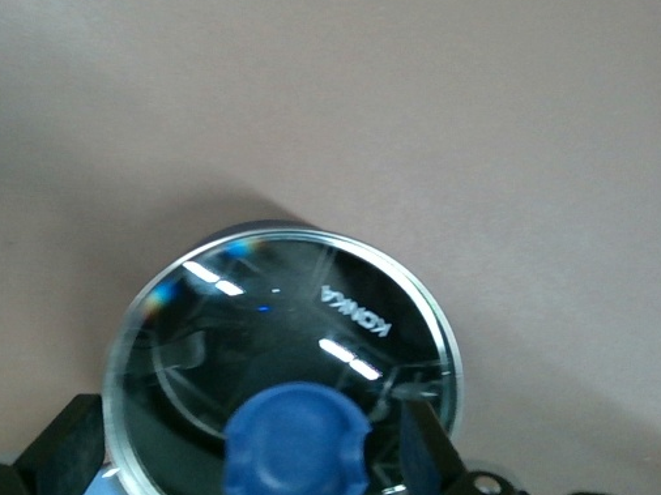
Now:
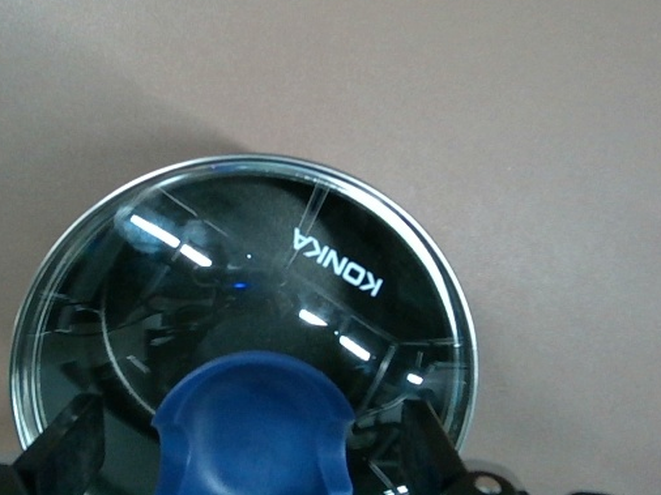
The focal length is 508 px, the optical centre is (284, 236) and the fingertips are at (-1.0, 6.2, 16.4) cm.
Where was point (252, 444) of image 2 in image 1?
[292, 449]
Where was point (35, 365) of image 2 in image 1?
[125, 384]
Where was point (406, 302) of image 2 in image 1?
[408, 338]
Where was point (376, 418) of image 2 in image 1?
[380, 426]
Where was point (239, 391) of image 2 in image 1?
[284, 411]
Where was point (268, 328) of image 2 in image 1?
[301, 358]
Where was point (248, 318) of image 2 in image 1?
[286, 350]
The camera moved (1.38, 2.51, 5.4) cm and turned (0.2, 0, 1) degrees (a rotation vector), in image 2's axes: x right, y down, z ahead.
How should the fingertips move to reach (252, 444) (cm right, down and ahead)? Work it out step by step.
In image 1: (292, 449)
Lens distortion: small
Without the rotation = (292, 449) rotated by (-0.2, 0, -1) degrees = (296, 451)
Shift in x = 296 - 252 = 44 px
Pixels from centre = 296 - 284 = 12 px
Depth = (focal length × move right - pixels from centre × move ahead) / shift = (508 × 1.38 - 12 × 5.4) / 44 = (701.04 - 64.8) / 44 = 636.24 / 44 = 14.5 cm
Right of the camera = (x - centre x) × depth / focal length = (252 - 284) × 14.5 / 508 = -0.9 cm
Down from the camera = (y - centre y) × depth / focal length = (444 - 236) × 14.5 / 508 = 5.9 cm
From the fingertips = (right, down, depth) - fingertips = (-0.9, 5.9, 14.5) - (-1.0, 6.2, 16.4) = (0.1, -0.3, -1.9) cm
Would the fingertips close on that exact spot? yes
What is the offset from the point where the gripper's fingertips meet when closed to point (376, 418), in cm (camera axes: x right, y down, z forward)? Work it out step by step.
In image 1: (380, 426)
Lens distortion: small, but the parallax is too slight for a reliable depth
Depth by eye ≈ 19.1 cm
Right of the camera = (x - centre x) × depth / focal length = (376 - 284) × 19.1 / 508 = 3.5 cm
Down from the camera = (y - centre y) × depth / focal length = (418 - 236) × 19.1 / 508 = 6.8 cm
From the fingertips = (right, down, depth) - fingertips = (3.5, 6.8, 19.1) - (-1.0, 6.2, 16.4) = (4.5, 0.6, 2.7) cm
Would the fingertips close on that exact spot? no
